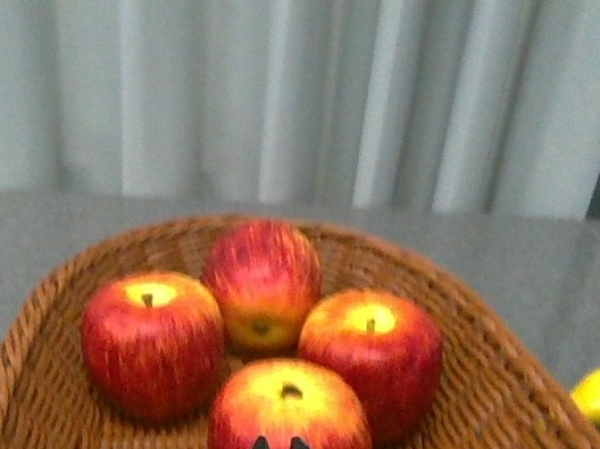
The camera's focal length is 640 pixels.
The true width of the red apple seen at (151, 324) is 68 millimetres.
